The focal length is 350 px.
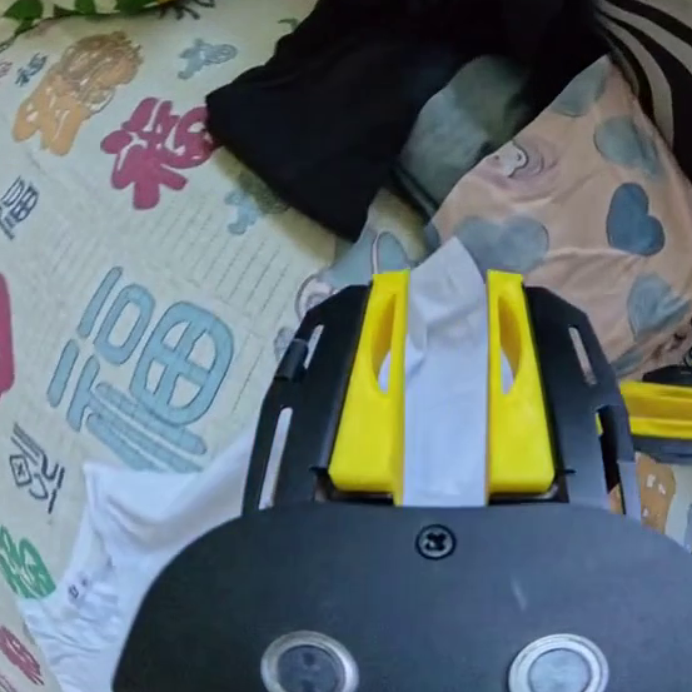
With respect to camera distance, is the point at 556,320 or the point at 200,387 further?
the point at 200,387

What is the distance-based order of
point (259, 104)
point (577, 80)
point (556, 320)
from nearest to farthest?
point (556, 320), point (577, 80), point (259, 104)

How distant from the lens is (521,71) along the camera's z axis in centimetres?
20.1

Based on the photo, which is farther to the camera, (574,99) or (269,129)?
(269,129)

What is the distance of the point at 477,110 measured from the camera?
218 mm

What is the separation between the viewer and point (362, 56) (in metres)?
0.226

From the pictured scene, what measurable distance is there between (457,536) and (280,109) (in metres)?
0.308

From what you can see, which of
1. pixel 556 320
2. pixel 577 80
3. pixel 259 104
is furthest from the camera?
pixel 259 104

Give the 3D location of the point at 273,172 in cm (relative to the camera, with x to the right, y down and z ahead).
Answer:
(-6.2, -12.9, 25.1)

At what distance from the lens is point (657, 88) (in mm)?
145

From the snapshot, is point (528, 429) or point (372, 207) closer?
point (528, 429)

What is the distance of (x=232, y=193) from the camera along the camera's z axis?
0.894 feet

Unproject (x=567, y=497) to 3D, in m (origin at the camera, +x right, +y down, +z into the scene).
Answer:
(0.039, 0.031, 0.056)

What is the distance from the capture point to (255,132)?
0.252m

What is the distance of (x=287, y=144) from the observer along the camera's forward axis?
0.247m

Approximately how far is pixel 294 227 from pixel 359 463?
0.775 ft

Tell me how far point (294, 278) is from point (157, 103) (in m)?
0.238

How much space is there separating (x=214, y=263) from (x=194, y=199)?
2.40 inches

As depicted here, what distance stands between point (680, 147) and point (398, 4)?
280mm

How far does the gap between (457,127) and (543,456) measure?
9.79 inches

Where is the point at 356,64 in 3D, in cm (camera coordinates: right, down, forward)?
(-0.5, -22.5, 22.8)

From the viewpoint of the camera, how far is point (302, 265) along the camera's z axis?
0.885ft

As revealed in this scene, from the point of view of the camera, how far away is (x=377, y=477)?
2.72 inches
